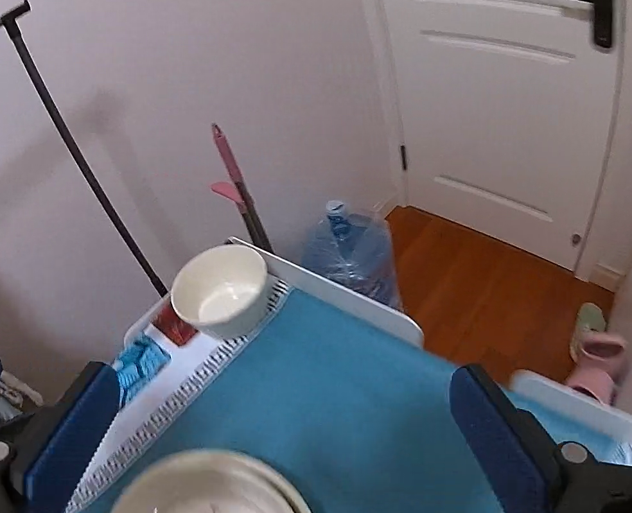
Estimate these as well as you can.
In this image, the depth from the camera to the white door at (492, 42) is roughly 771 millimeters.
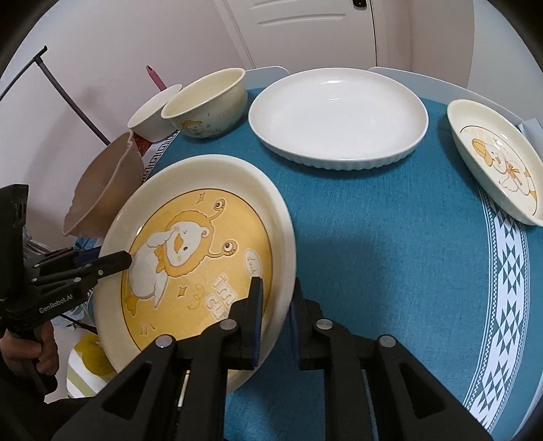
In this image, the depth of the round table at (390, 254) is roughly 108 millimeters.
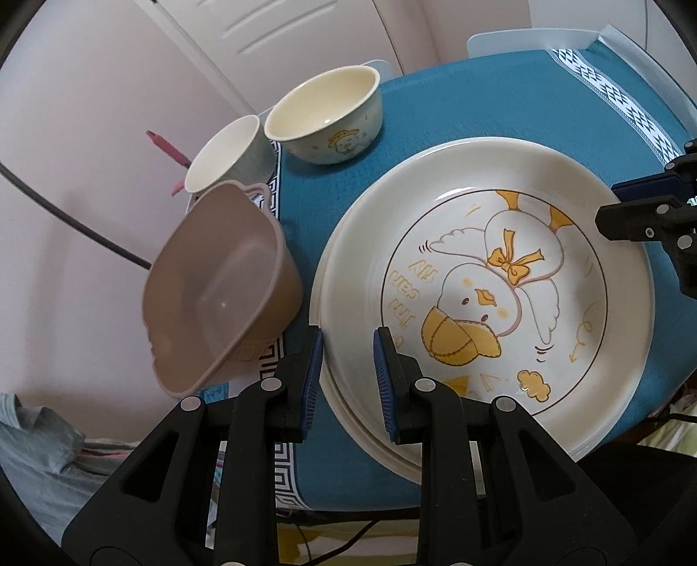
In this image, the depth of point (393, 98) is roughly 238 millimeters.
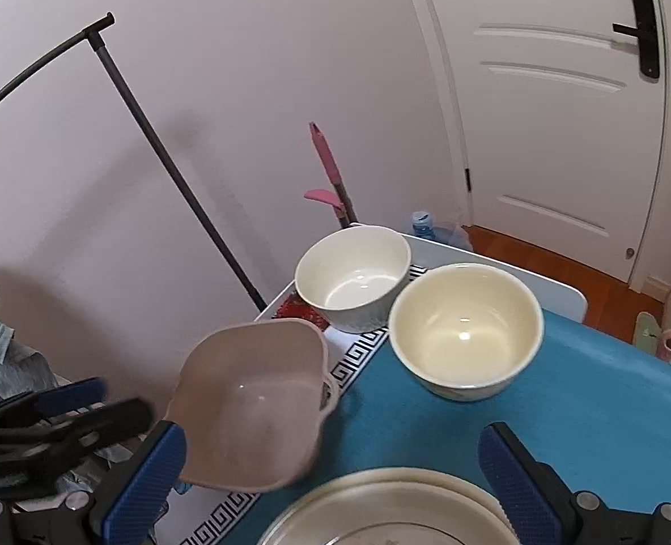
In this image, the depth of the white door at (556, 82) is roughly 668 millimeters.
